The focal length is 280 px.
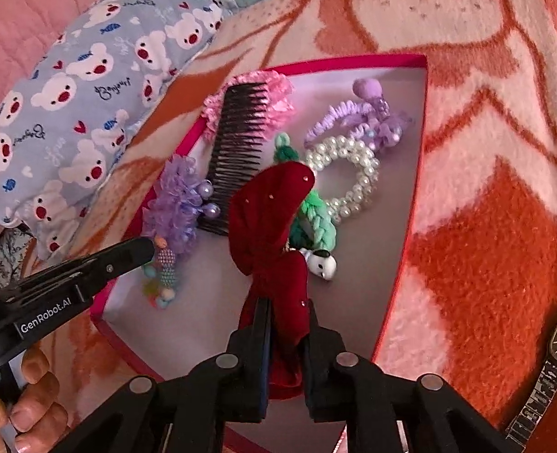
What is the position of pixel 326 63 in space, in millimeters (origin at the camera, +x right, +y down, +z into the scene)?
(45, -152, 229)

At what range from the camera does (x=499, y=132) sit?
15.2 cm

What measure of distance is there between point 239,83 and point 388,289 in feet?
0.649

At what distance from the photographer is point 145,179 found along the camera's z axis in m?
0.310

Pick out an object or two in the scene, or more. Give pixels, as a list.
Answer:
- pearl bracelet (346, 176)
- green braided tie (314, 217)
- dark red velvet bow (268, 213)
- pink-rimmed tray (406, 212)
- colourful beaded bracelet (166, 263)

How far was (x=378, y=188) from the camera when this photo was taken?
0.160 m

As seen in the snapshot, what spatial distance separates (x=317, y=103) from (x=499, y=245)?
7.31 inches

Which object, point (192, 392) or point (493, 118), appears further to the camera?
point (493, 118)

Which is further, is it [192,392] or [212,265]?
[212,265]

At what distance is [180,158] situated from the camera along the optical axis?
0.204 meters

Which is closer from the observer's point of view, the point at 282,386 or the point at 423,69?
the point at 282,386

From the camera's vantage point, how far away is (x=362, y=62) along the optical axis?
0.693ft

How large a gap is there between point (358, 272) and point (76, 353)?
27.0 centimetres

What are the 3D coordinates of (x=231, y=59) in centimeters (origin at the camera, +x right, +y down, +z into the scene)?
(-6.8, -24.3, 35.3)

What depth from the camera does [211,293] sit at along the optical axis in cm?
18.0

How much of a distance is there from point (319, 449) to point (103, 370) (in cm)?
18.5

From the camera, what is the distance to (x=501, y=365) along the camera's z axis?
0.315 feet

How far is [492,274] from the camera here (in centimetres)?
11.8
